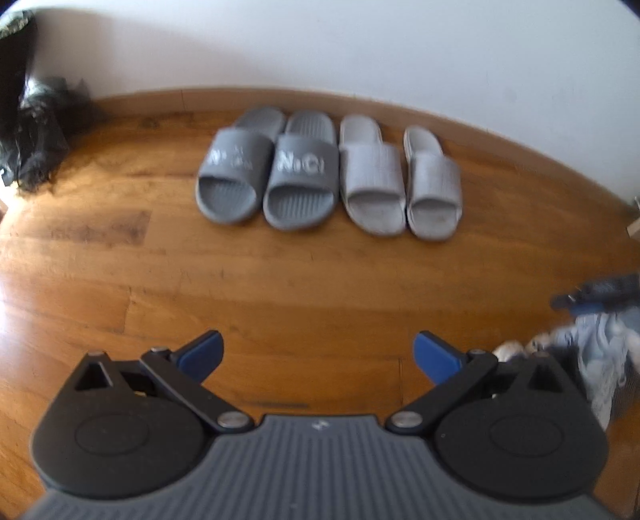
Distance from the point at x=557, y=291 to the white wall near x=360, y=48? Give it in mm. Roughly is fine. Number only.
Answer: 595
what depth is the point at x=288, y=33 at
Give it in mm. Roughly is fine. Number only.
Answer: 373
What depth would a depth sensor at the camera report for the white wall near x=360, y=48? Give it in mm. Roughly is fine. Number only.
Answer: 399
Is the point at x=557, y=291 nearer to the camera than the point at x=381, y=47, or the other way round?
Answer: point at x=381, y=47
What is the distance between the camera and the point at x=137, y=273? Give it in mm. Roughly is fine. Number only.
Answer: 361
How far is the point at x=442, y=170 from the point at x=165, y=47? Give it in mm. Roughly is fine. Number only.
Answer: 535
Looking at this photo, what's the depth of the point at x=264, y=175? Give it in mm. Roughly is fine. Number only.
Answer: 406
How far back from the lens is the point at x=442, y=170? Give it in mm. Roughly is fine. Number only.
Answer: 434
